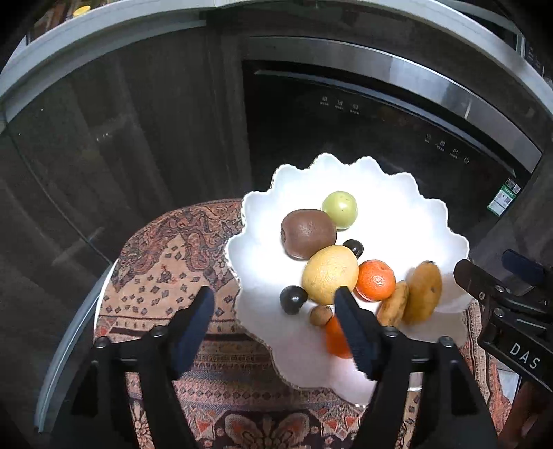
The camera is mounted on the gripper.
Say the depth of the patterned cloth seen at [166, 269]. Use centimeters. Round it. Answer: 25 centimeters
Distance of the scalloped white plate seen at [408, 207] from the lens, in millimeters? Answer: 251 millimeters
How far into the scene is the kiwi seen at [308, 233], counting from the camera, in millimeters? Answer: 217 millimeters
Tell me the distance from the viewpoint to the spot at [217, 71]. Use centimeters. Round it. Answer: 33 centimeters
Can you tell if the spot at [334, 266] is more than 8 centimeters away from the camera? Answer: yes
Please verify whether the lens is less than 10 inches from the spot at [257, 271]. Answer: yes
